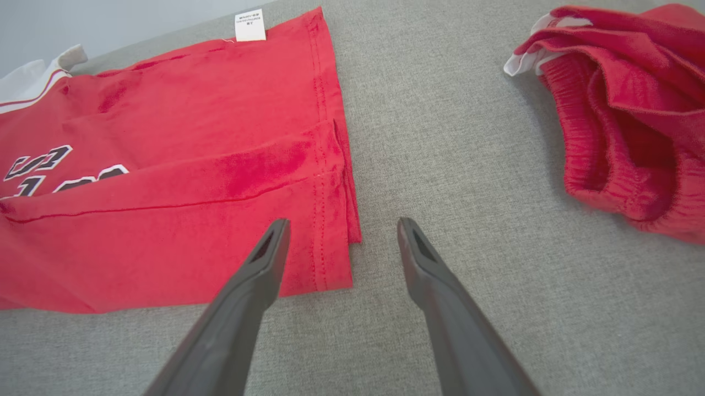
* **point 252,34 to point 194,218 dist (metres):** 0.17
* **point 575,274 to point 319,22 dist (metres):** 0.25
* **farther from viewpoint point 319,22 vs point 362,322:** point 319,22
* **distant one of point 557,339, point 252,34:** point 252,34
